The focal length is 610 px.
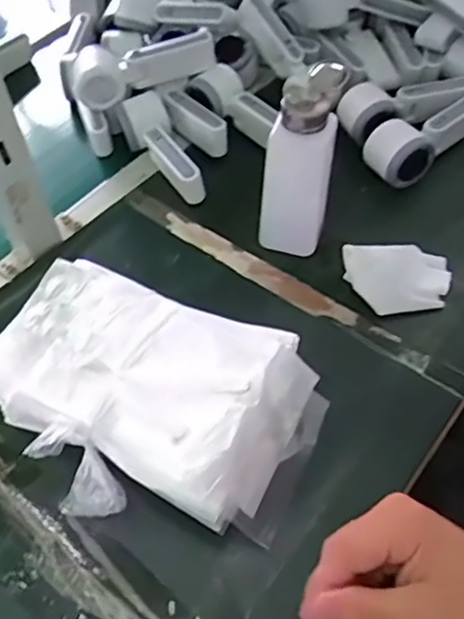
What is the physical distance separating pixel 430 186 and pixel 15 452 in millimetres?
509

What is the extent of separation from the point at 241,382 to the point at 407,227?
300 mm

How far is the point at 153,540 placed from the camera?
1.538 feet

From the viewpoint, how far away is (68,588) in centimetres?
44.6

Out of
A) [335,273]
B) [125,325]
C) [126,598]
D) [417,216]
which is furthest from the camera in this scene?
[417,216]

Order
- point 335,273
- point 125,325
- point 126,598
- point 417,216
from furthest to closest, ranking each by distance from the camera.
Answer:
1. point 417,216
2. point 335,273
3. point 125,325
4. point 126,598

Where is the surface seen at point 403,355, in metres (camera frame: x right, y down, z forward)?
(0.153, 0.041, 0.561)

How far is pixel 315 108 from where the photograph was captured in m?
0.51

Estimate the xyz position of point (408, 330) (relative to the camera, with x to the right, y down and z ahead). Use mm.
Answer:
(162, 19, 579)

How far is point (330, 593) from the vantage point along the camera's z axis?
1.082 feet

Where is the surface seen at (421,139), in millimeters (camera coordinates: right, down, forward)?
(196, -177, 650)

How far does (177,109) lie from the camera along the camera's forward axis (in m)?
0.71

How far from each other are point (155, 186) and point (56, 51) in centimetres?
33.2

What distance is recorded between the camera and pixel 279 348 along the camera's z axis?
50.7 centimetres

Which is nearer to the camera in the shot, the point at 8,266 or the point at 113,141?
the point at 8,266

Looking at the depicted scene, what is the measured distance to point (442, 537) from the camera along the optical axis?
1.138 feet

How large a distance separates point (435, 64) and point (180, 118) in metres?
0.33

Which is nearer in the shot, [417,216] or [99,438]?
[99,438]

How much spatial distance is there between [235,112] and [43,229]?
28.0cm

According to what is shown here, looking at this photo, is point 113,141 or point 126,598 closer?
point 126,598

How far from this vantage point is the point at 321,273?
61.0cm

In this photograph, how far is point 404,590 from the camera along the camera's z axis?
33.1 centimetres

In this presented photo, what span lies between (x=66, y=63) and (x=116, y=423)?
525 mm
